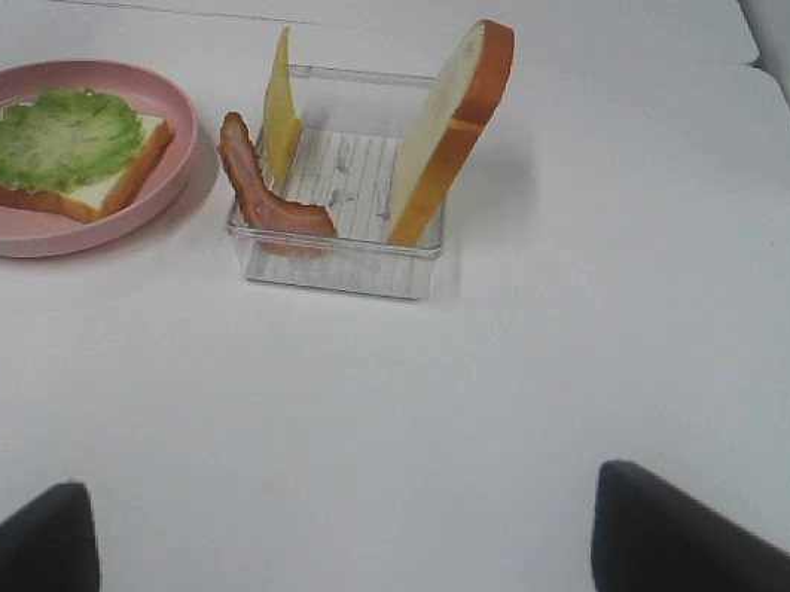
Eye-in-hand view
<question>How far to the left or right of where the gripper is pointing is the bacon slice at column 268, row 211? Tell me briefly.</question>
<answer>Looks like 3.3 centimeters left.</answer>
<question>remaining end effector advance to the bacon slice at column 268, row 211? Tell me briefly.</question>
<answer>Approx. 36.2 centimeters.</answer>
